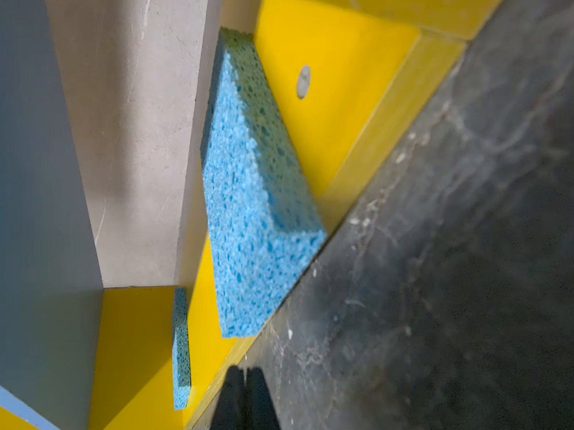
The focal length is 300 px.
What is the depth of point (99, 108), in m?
0.468
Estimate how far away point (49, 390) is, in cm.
23.2
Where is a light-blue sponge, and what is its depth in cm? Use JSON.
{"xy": [267, 233], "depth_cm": 8.4}
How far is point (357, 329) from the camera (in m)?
0.090
